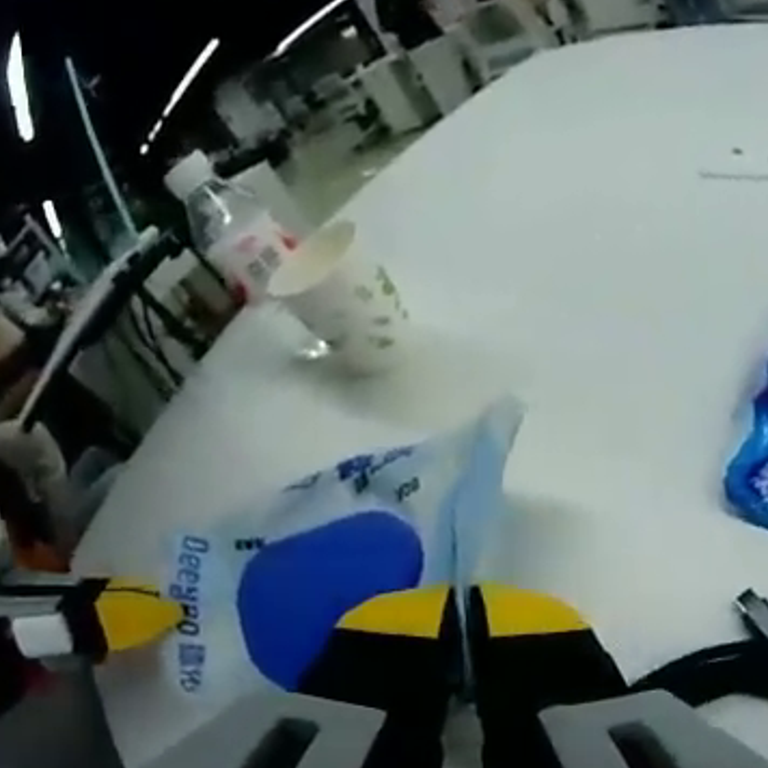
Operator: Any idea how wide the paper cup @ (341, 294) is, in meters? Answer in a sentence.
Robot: Measured across, the paper cup @ (341, 294) comes to 0.054 m.
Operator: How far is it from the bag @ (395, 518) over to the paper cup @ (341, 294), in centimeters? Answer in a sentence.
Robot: The estimated distance from the paper cup @ (341, 294) to the bag @ (395, 518) is 13.2 cm.
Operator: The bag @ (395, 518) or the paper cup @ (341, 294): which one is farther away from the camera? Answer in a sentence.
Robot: Of the bag @ (395, 518) and the paper cup @ (341, 294), the more distant from the viewpoint is the paper cup.
